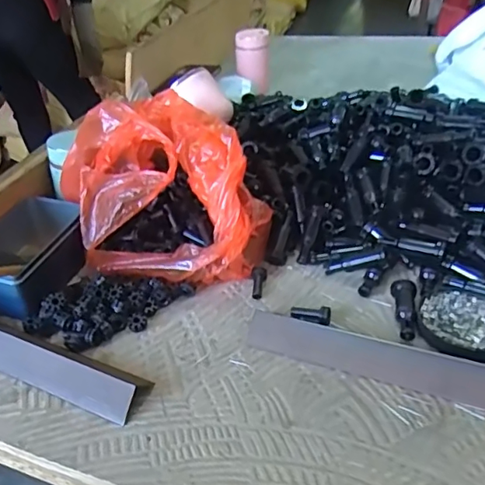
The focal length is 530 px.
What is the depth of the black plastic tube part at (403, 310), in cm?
51.0
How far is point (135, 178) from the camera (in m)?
0.536
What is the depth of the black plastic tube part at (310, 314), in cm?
52.2
